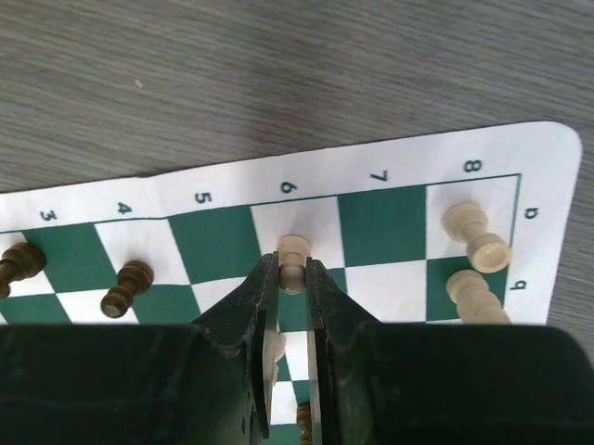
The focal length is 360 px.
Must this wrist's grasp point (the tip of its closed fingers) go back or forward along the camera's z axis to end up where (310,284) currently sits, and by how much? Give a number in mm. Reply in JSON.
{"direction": "back", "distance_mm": 38}

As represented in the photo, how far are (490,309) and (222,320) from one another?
113mm

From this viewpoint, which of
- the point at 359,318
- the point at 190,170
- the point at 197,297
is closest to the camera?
the point at 359,318

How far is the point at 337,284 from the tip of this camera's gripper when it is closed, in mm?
34

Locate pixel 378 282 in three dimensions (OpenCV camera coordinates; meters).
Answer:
(0.038, 0.029, 0.172)

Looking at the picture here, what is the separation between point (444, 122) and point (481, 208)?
40 mm

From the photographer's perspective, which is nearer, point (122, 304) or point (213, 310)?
point (213, 310)

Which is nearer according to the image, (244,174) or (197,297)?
(244,174)

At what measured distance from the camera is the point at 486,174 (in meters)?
0.146

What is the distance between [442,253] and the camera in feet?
0.536

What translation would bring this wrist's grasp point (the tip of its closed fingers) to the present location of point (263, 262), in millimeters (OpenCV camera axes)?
(-10, -3, -14)

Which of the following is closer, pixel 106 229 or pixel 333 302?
pixel 333 302

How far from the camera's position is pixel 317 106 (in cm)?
13.7

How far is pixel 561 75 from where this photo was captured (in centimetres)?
12.8

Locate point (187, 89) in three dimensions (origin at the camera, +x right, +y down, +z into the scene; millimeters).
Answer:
(-42, -50, 136)

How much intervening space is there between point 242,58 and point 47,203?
108 millimetres

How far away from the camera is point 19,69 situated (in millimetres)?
135

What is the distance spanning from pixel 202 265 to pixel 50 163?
0.254 feet

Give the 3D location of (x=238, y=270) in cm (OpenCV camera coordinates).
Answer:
(-2.8, 2.3, 17.2)

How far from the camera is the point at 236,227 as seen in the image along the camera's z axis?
0.161 m

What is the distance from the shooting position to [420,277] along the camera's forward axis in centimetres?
17.0

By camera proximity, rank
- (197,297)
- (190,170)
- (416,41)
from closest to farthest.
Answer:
(416,41) → (190,170) → (197,297)

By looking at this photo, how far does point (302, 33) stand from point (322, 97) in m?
0.023

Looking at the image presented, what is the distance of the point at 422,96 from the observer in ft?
0.437

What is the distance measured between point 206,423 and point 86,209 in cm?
14.3

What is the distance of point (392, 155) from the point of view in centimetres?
14.4

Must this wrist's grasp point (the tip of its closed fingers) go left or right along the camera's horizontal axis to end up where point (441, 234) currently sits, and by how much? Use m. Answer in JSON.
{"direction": "right", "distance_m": 0.065}
